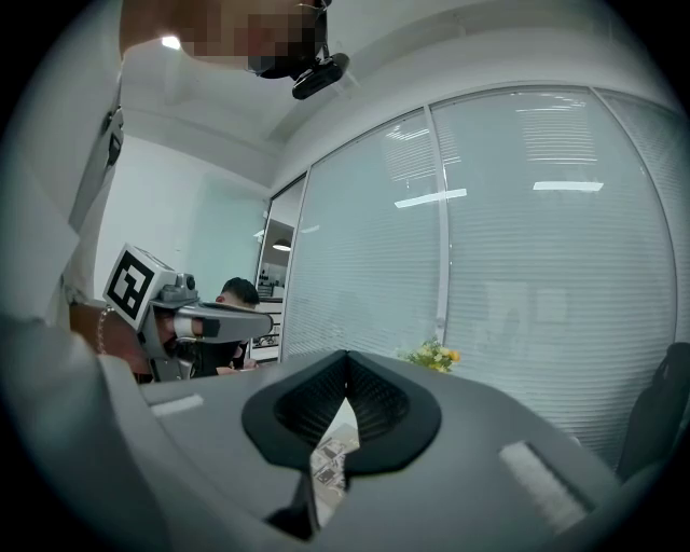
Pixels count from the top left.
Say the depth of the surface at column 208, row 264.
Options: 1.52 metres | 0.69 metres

1.52 metres

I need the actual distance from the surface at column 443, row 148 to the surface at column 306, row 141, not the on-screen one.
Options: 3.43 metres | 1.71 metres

1.71 metres

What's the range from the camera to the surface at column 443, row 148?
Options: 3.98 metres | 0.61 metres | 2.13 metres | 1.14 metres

0.61 metres

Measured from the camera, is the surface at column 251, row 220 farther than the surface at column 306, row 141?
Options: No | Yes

Yes

